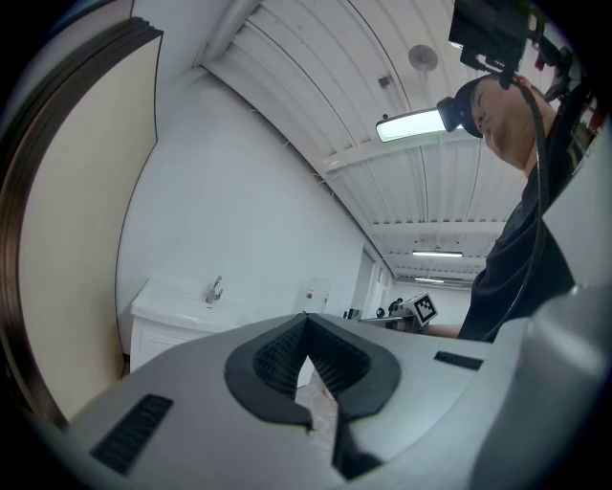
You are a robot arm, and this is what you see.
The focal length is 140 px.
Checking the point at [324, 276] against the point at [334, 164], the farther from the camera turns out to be the point at [324, 276].
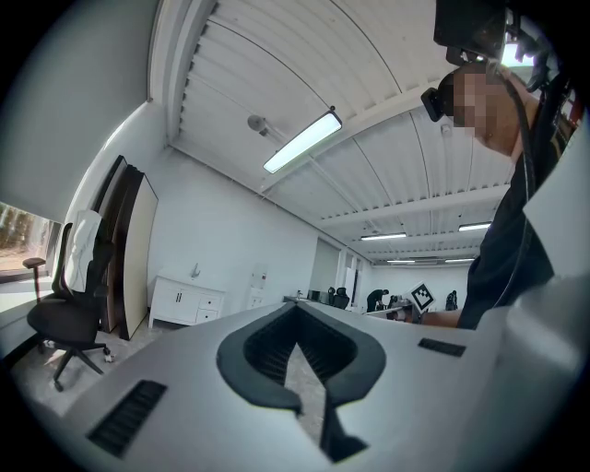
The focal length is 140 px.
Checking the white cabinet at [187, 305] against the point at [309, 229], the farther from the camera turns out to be the point at [309, 229].
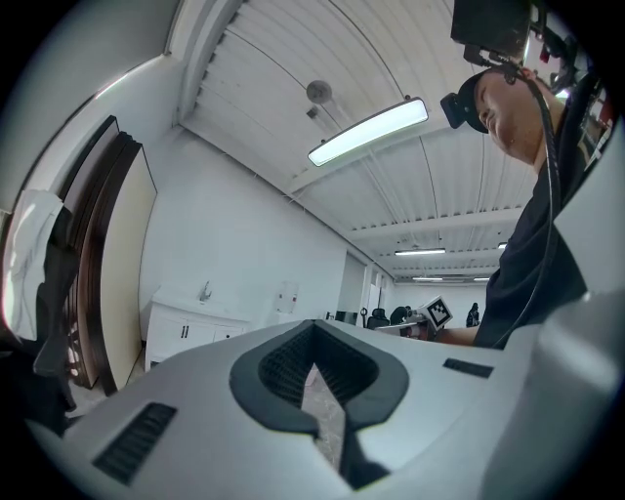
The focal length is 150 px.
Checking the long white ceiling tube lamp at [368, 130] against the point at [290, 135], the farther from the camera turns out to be the point at [290, 135].
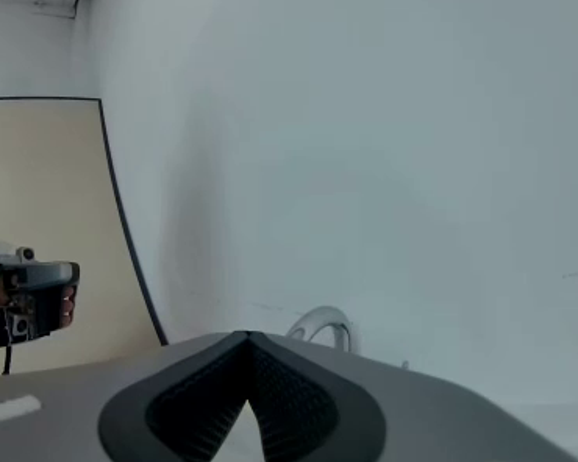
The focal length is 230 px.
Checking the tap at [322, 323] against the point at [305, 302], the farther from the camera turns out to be the point at [305, 302].
